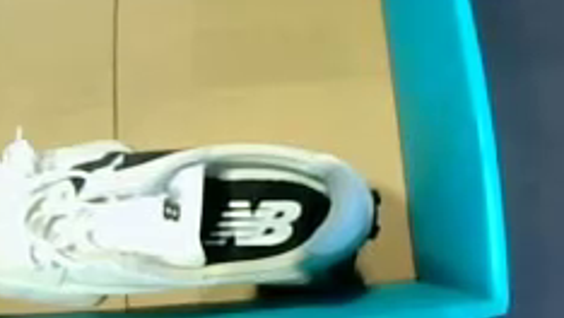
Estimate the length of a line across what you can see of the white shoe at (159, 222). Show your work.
Real size: about 7.6 cm
Edges: (158, 293), (162, 151)
Apparent size = sqrt((162 - 158)^2 + (293 - 151)^2) = 142 px
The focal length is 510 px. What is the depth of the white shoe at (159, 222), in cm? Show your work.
Depth = focal length * real size / apparent size = 510 * 7.6 / 142 = 27.3 cm
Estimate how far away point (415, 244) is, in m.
0.360
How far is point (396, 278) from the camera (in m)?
0.363
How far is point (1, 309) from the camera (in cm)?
33.2
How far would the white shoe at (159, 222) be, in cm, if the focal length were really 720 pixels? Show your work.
Depth = focal length * real size / apparent size = 720 * 7.6 / 142 = 38.5 cm
